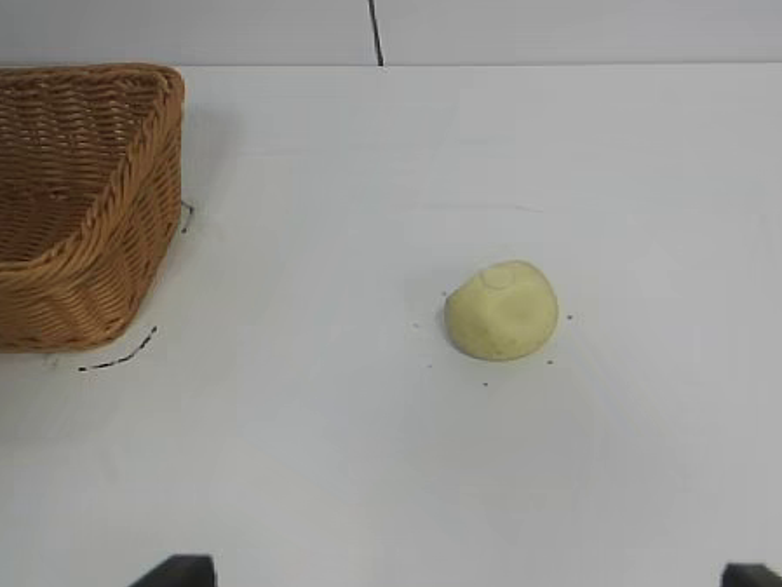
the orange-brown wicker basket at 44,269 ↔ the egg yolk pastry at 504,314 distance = 22.9 centimetres.
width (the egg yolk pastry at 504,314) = 6.4 centimetres.
